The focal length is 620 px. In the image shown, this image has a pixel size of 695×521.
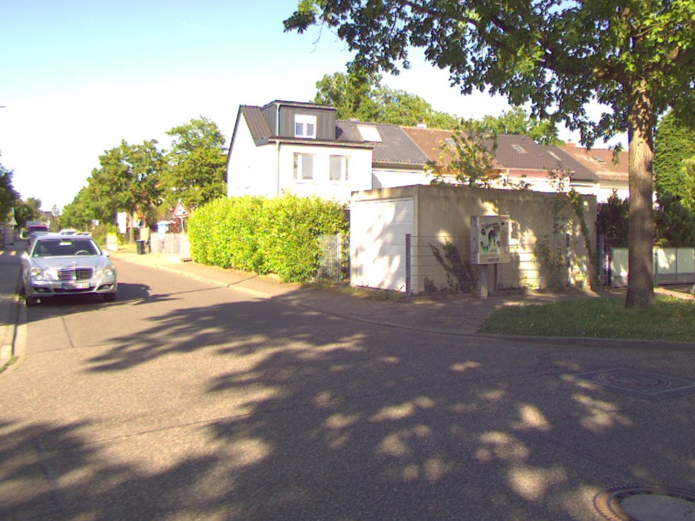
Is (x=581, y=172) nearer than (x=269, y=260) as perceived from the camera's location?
No

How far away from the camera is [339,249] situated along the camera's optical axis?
17440 millimetres

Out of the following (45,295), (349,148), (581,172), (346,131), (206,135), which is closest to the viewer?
(45,295)

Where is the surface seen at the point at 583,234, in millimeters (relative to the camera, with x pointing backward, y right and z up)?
(-16486, 6323, 674)

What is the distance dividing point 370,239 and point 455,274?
92.4 inches

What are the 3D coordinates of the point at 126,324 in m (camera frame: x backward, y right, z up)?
(-9.75, -3.42, -0.94)

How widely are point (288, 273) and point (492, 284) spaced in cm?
635

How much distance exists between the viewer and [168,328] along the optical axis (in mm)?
9251

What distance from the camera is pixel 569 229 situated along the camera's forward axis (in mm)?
16285

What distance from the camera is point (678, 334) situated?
8.81 m

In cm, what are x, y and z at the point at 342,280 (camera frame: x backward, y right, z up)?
(-1599, -12, -48)

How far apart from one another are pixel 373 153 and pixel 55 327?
27.3 m

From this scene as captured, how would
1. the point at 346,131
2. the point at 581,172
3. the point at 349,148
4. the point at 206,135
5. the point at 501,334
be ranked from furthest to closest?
the point at 206,135 → the point at 581,172 → the point at 346,131 → the point at 349,148 → the point at 501,334

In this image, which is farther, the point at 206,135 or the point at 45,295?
the point at 206,135

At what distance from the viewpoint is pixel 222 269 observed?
21714 mm

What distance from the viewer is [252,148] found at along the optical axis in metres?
33.7

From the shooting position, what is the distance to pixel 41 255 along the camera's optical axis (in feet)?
43.4

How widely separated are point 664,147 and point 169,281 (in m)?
25.8

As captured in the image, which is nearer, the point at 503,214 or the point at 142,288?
the point at 503,214

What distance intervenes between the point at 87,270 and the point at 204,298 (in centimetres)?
250

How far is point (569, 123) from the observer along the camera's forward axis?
43.0ft

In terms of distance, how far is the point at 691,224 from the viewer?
59.2 feet

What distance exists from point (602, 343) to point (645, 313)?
208 centimetres
